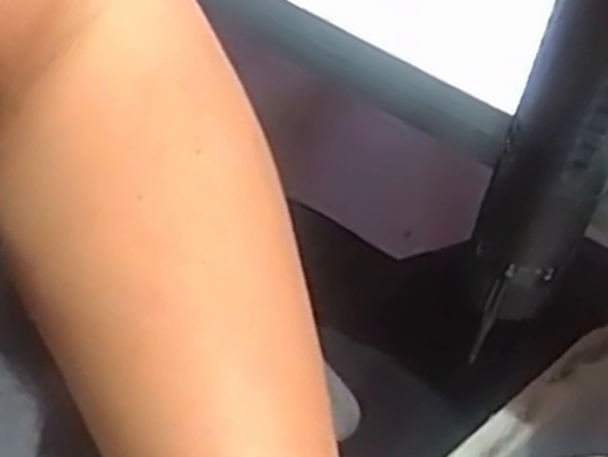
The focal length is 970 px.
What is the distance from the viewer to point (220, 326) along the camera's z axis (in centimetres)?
23.2

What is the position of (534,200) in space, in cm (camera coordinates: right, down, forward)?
(7.1, -0.8, 29.9)

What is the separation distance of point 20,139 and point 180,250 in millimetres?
48

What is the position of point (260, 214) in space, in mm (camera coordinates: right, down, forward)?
(-11, -3, 247)

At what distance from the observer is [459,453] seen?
0.403 metres

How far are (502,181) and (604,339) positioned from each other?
0.161 meters

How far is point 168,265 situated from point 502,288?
5.56 inches

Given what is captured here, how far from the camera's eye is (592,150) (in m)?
0.279

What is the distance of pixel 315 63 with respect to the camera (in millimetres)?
393

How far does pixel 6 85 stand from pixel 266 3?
16.7 centimetres

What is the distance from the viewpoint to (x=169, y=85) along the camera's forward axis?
9.45 inches

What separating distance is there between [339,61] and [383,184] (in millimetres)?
299

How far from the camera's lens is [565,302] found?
0.583m

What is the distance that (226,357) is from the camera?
231 millimetres

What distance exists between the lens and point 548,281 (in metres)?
0.322

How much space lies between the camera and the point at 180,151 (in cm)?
23.7

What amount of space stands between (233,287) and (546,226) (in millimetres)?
115

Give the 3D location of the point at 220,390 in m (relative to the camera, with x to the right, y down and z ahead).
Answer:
(-0.020, 0.038, 0.228)
